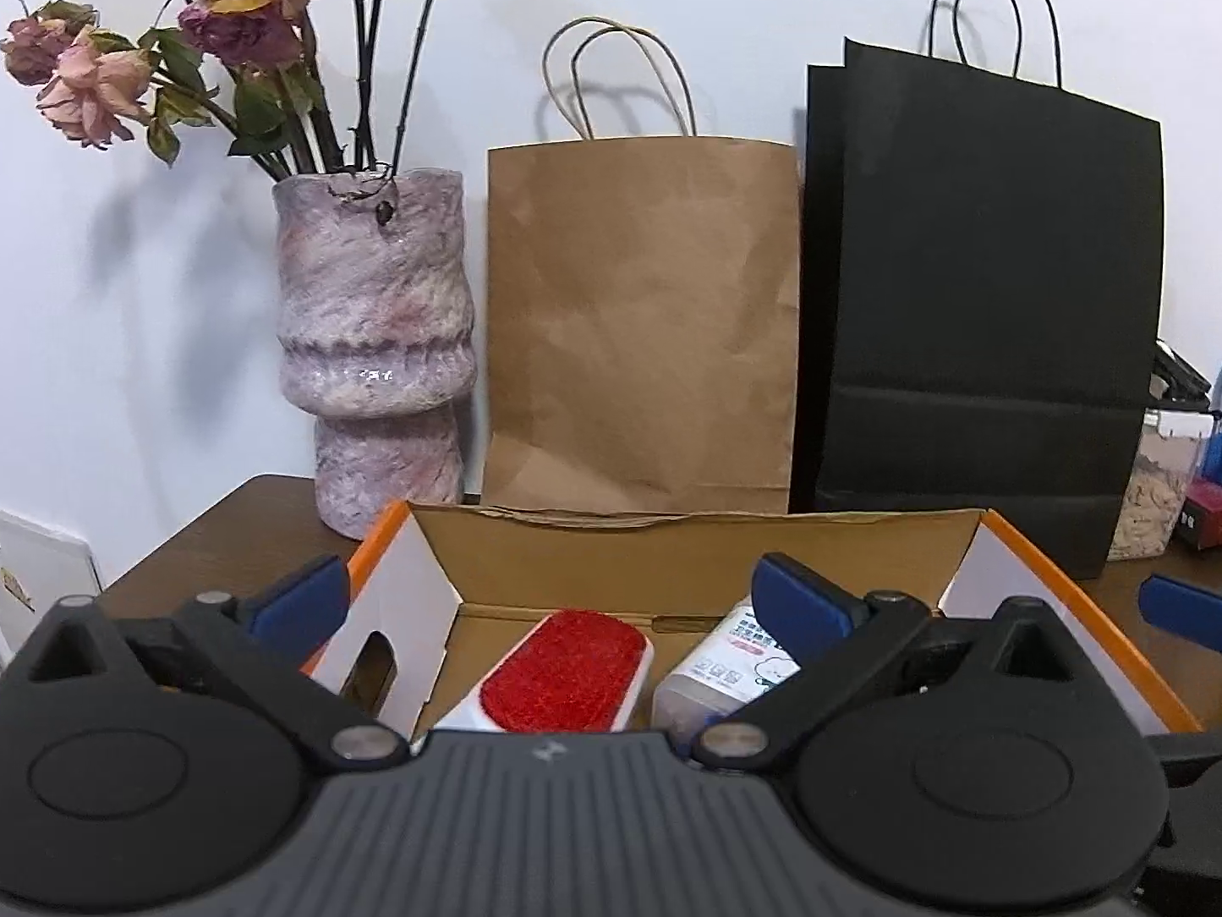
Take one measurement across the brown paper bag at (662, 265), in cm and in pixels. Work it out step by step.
Physical span ~ 20.2 cm
Opposite edges: (488, 263), (797, 268)
Span in pixels = sqrt((797 - 488)**2 + (268 - 263)**2) = 309 px
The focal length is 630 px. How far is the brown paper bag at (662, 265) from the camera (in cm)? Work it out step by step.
Distance = focal length * physical span / span in pixels = 630 * 20.2 / 309 = 41.2 cm
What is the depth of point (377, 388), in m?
0.361
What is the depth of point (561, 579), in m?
0.324
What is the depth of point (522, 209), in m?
0.403
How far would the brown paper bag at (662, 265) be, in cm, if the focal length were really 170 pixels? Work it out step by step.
Distance = focal length * physical span / span in pixels = 170 * 20.2 / 309 = 11.1 cm
